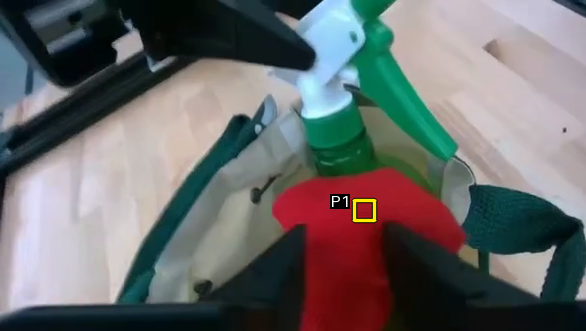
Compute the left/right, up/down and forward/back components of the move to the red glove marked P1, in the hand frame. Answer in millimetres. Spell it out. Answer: right by eight millimetres; up by eight millimetres; forward by two millimetres
